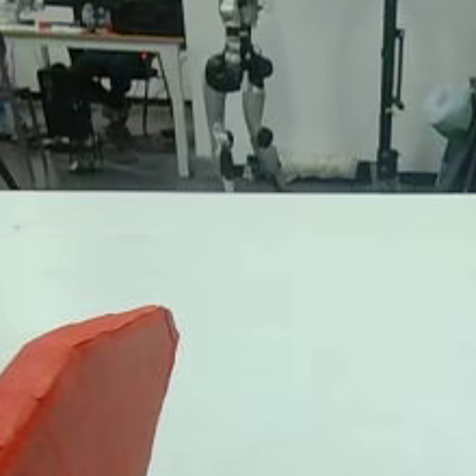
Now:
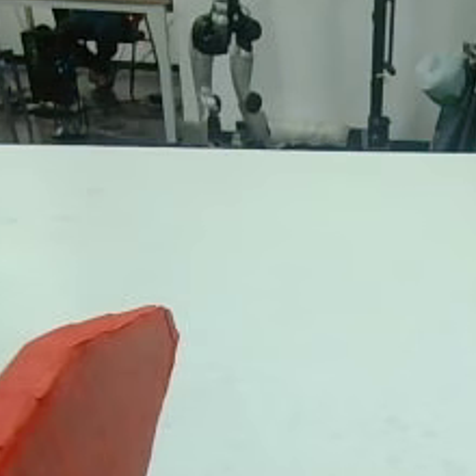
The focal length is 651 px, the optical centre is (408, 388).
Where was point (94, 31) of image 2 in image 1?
[108, 69]
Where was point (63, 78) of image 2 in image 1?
[78, 114]
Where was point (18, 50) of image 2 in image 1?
[34, 88]
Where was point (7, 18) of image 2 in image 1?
[24, 57]
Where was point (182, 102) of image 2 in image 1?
[195, 137]
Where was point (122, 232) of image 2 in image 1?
[156, 278]
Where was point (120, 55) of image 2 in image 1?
[133, 91]
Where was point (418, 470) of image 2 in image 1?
out of view
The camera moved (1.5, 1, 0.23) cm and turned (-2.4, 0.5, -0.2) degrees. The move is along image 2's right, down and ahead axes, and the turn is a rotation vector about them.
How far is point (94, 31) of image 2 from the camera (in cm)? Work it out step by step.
Match in image 1: (108, 69)
Lens distortion: small
Corrected for the turn = (108, 69) rotated by (2.4, -0.5, 0.2) degrees = (96, 32)
Shift in x = 96 - 94 = 2 px, too small to triangulate
Depth by eye ~ 375.9 cm
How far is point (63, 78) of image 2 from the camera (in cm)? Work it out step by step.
Match in image 1: (78, 114)
Lens distortion: small
Corrected for the turn = (78, 114) rotated by (2.4, -0.5, 0.2) degrees = (66, 79)
Shift in x = 66 - 63 = 3 px, too small to triangulate
Depth by eye ~ 381.4 cm
